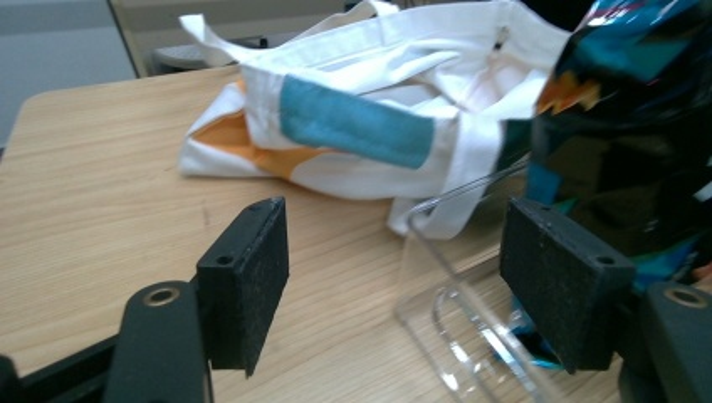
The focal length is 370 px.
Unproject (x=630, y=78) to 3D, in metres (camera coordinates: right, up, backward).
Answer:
(0.105, 0.047, -0.138)

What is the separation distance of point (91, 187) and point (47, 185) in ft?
0.12

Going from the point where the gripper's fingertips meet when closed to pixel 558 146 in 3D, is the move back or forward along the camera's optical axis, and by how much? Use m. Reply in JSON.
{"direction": "forward", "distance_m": 0.049}

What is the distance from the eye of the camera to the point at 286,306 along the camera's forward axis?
0.723ft

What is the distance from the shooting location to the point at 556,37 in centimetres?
33.3

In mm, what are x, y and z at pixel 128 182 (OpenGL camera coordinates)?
(-190, 16, -301)

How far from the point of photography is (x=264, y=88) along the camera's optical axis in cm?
24.6

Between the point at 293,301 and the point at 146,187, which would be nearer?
the point at 293,301

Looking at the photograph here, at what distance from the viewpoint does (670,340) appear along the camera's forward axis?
5.3 centimetres

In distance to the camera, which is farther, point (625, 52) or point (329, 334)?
point (329, 334)

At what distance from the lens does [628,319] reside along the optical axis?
6.4cm

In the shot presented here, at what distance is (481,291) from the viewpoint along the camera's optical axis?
9.14 inches

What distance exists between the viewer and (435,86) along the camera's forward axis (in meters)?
0.40

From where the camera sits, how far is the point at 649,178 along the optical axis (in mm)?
144

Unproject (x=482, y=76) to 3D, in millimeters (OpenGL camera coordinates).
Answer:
(140, 139, -402)

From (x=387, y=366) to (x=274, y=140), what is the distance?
0.16 metres

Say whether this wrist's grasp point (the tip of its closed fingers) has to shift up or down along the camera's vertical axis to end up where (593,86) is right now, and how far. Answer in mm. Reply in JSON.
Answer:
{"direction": "up", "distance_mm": 54}

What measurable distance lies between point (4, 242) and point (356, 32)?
0.34 metres

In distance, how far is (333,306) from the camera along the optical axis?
0.22m

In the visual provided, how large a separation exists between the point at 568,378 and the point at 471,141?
5.32 inches

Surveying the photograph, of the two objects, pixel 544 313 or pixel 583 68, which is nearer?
pixel 544 313

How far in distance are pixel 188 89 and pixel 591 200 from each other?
0.43 m

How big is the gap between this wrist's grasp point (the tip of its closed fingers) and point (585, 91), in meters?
0.11

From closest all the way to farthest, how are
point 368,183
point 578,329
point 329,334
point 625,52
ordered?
point 578,329, point 625,52, point 329,334, point 368,183

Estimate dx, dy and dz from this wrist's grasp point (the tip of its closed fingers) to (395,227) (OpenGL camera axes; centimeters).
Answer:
(1.6, -1.0, -12.9)

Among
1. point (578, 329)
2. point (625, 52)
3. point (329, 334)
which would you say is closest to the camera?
point (578, 329)

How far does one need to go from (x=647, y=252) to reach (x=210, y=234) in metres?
0.25
